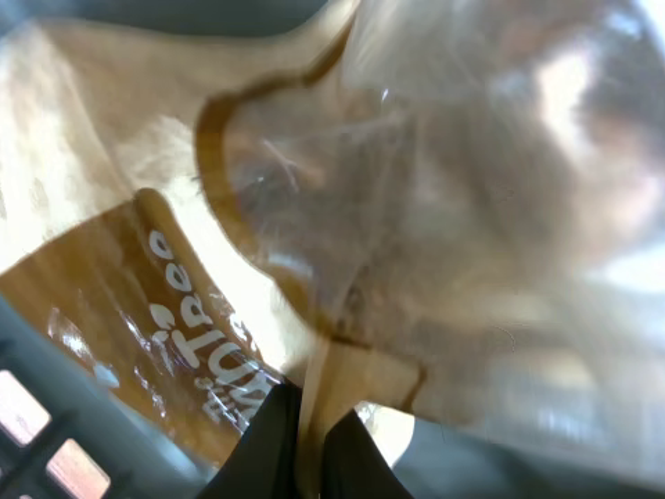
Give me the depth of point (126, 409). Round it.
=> About 7 inches.
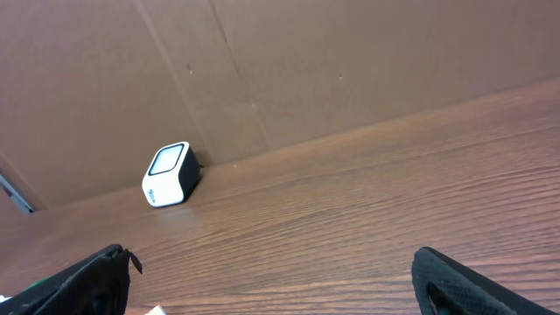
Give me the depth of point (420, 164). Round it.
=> About 17 inches.
